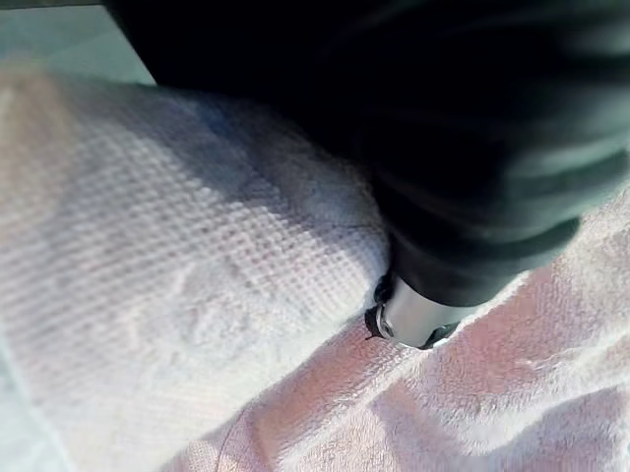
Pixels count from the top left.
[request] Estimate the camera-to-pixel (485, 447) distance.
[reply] Estimated at 11.4 cm.
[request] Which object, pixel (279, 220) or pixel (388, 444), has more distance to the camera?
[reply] Pixel (388, 444) is further.
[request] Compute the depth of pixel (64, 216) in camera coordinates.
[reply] About 5.2 cm.
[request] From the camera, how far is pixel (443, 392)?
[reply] Somewhere near 11.4 cm.
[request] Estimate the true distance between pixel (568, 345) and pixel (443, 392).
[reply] I get 4.8 cm.
